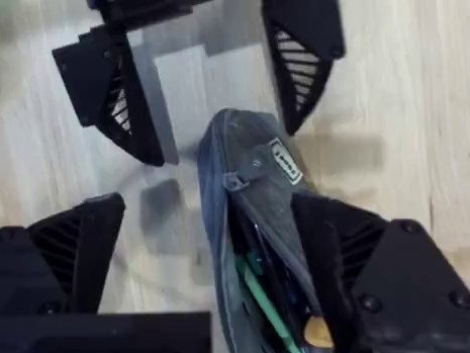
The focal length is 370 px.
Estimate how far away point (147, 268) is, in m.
0.358
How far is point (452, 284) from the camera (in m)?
0.148
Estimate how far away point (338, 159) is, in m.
0.325
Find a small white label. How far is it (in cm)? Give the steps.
Pixel: (283, 157)
Opposite edges: (270, 141), (299, 180)
Apparent span = √((299 − 270)² + (180 − 141)²) = 49 px
Real span ≈ 3.8 cm
Distance = focal length × real span ÷ apparent span = 370 × 3.8 ÷ 49 = 28.7 cm
